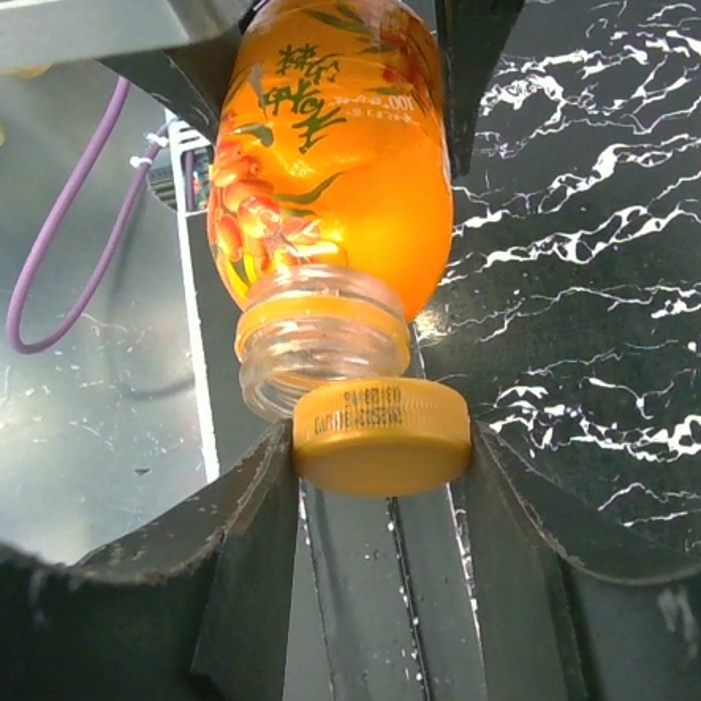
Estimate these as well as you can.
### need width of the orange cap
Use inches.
1.4

